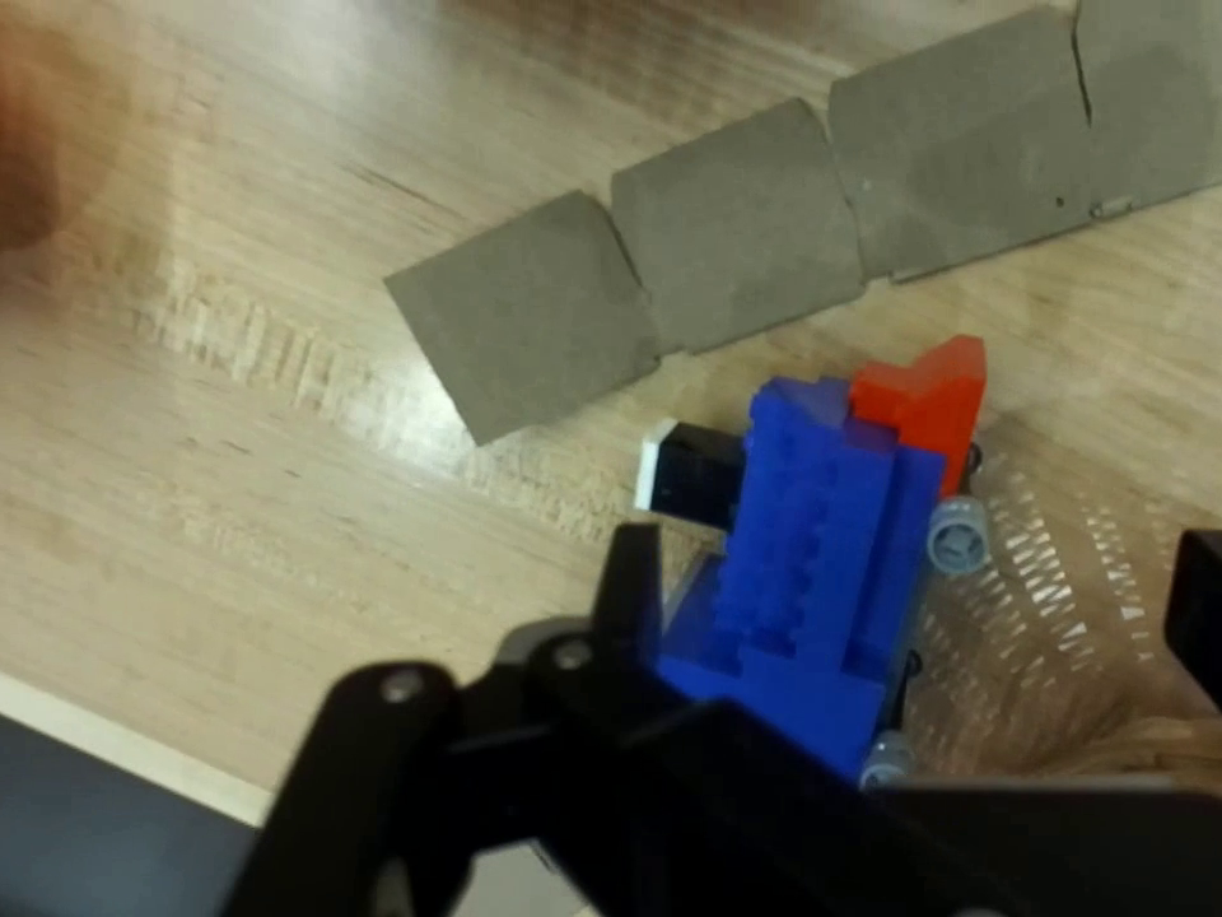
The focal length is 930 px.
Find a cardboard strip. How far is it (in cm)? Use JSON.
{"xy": [735, 220], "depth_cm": 20.7}
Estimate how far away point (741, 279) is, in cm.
21.2
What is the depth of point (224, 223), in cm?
22.8
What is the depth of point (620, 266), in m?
0.214
